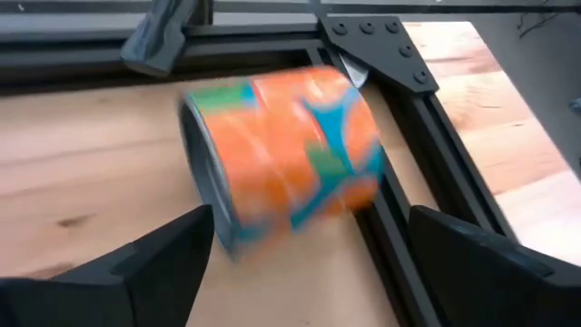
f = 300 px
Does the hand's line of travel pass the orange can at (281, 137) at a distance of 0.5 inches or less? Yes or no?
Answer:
No
